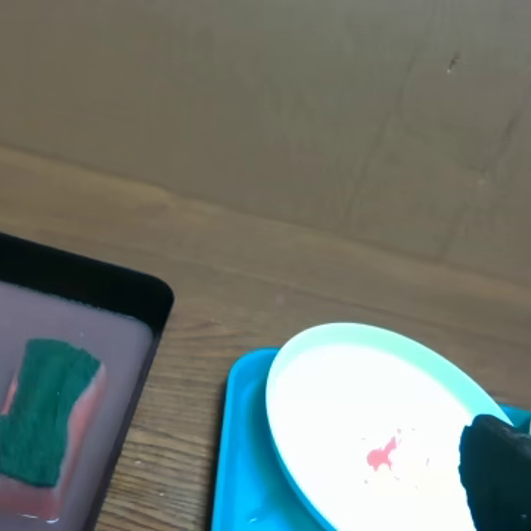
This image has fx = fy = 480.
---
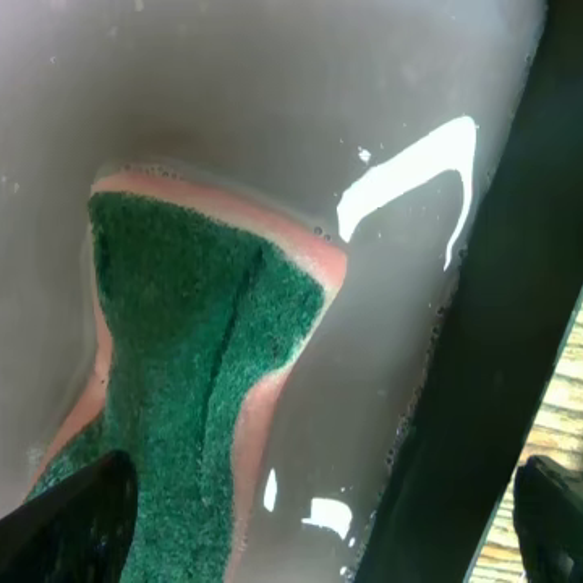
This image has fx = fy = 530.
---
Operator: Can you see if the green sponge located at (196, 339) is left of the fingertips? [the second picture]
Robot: yes
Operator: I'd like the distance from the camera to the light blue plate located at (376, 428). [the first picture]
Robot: about 32.7 cm
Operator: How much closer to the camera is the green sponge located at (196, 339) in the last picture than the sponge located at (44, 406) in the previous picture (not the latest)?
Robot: 15.1 cm
